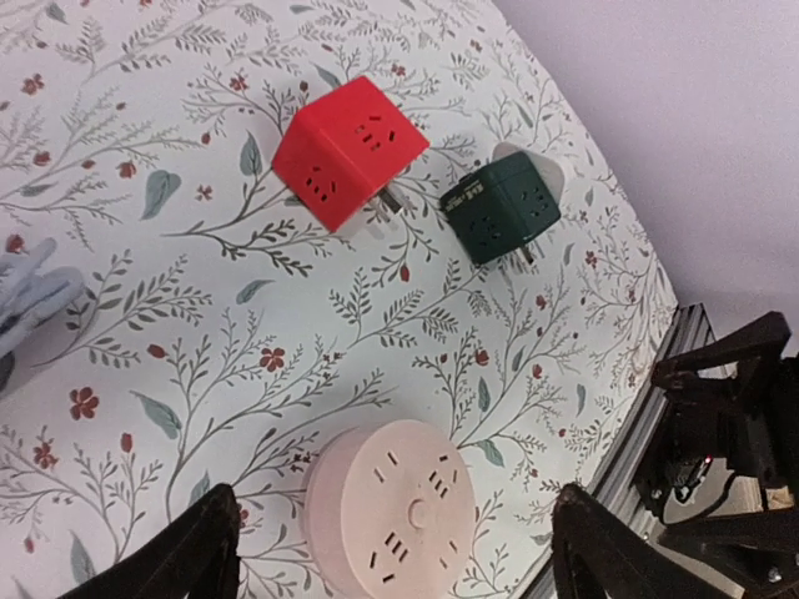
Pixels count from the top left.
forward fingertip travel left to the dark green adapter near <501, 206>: 19.9 cm
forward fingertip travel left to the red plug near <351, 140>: 15.9 cm
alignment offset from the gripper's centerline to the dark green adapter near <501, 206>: right: 6.6 cm and up: 2.7 cm
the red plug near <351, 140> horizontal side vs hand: left
